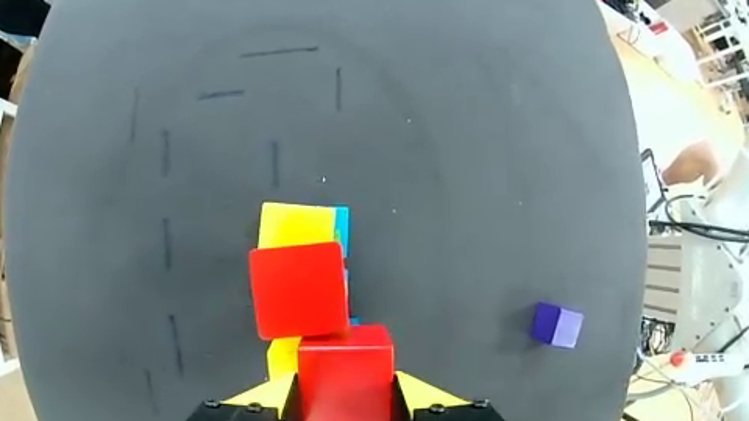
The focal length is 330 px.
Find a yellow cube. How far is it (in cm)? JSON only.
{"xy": [289, 225], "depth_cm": 13.2}
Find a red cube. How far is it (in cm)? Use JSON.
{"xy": [295, 283], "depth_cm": 10.2}
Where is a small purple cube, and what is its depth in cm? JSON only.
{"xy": [556, 326], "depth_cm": 20.7}
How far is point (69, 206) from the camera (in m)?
0.202
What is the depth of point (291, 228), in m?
0.132
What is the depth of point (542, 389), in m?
0.241
